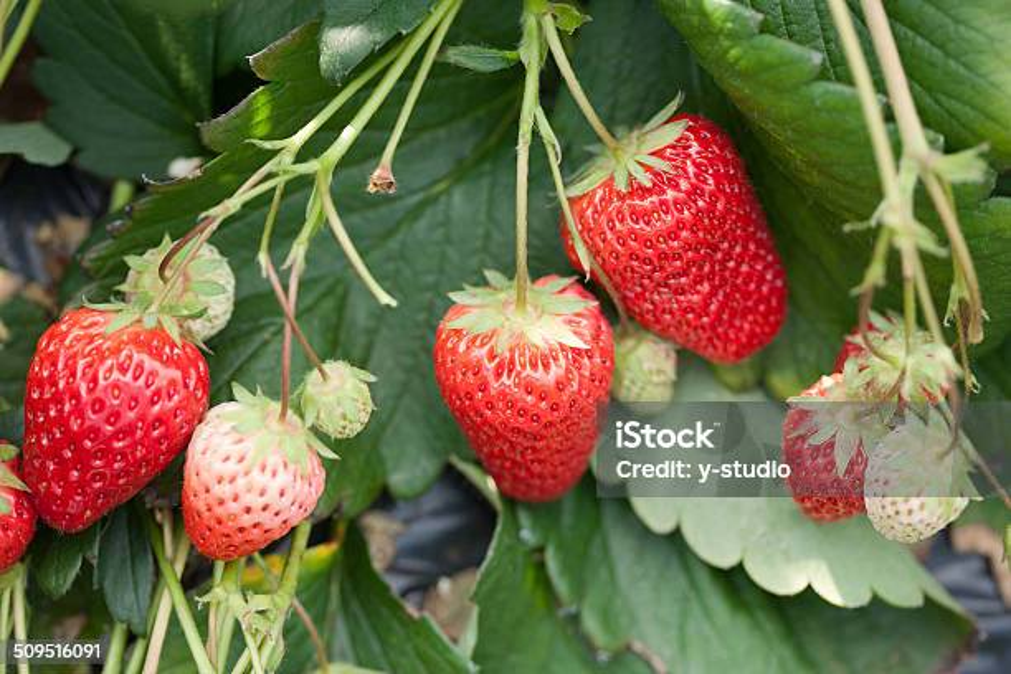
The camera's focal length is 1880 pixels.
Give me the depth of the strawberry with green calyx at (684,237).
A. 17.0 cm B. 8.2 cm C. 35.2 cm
C
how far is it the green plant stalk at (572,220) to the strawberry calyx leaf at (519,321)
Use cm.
2.4 cm
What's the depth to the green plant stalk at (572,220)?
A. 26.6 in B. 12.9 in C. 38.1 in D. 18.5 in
B
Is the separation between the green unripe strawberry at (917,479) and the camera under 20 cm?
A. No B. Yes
A
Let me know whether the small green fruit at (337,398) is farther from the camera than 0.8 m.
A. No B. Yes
A
